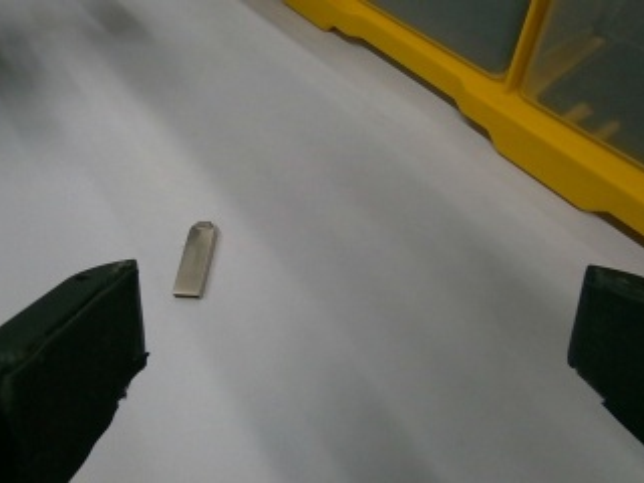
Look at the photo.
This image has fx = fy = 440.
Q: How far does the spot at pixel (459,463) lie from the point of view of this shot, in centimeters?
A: ~14.8 centimeters
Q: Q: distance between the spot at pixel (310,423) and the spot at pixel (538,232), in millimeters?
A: ~127 millimeters
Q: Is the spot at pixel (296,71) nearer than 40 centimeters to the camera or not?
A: Yep
